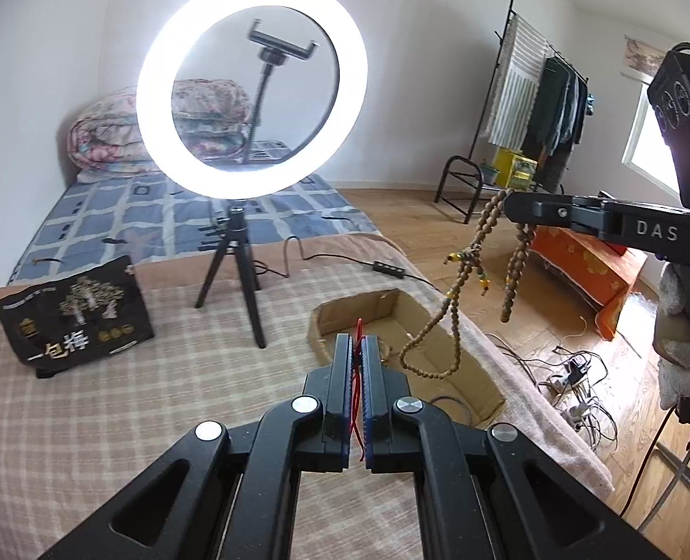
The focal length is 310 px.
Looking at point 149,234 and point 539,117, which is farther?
point 539,117

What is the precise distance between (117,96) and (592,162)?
336.4 centimetres

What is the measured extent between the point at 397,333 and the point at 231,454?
0.448m

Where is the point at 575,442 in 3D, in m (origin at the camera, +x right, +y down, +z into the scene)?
(0.372, 0.273, 0.344)

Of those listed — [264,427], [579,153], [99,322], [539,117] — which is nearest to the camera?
[264,427]

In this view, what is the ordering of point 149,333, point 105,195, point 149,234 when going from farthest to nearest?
point 105,195 > point 149,234 > point 149,333

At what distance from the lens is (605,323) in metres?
1.121

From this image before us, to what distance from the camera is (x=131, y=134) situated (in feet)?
2.577

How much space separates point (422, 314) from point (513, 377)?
0.201 m

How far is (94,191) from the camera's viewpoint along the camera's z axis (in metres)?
0.747

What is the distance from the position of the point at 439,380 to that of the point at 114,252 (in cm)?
69.0

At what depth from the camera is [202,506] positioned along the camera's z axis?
0.151 feet

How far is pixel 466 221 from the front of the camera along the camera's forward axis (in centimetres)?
185.4

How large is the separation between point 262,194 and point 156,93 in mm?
183

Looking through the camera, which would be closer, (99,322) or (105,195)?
(99,322)

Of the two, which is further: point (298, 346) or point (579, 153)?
point (579, 153)

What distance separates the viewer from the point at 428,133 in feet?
6.329

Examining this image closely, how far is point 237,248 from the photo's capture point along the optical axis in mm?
393

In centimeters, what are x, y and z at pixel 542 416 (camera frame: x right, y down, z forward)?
(31.9, 22.9, 39.1)

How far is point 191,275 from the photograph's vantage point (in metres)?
0.525

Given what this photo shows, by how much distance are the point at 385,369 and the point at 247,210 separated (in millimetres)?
791

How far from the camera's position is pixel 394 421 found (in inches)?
3.04

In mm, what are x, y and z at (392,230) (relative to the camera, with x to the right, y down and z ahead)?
(250, -260, 1581)
